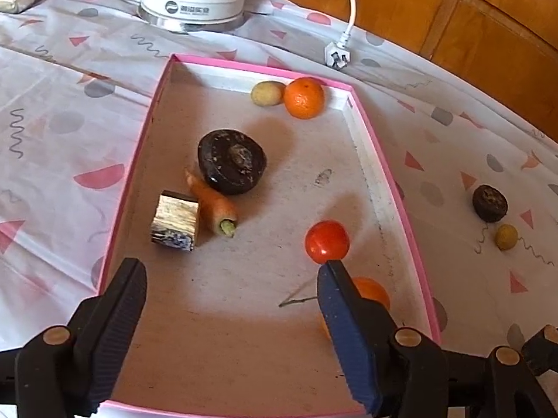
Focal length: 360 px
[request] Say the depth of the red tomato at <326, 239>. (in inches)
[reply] About 8.4 in
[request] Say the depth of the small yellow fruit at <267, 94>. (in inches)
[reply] About 12.9 in
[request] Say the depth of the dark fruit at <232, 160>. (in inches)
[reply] About 9.5 in
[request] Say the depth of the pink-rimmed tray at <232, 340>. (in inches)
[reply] About 7.2 in
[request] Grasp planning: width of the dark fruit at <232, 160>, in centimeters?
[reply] About 4.9 cm
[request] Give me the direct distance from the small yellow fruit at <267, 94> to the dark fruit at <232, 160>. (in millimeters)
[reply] About 112 mm
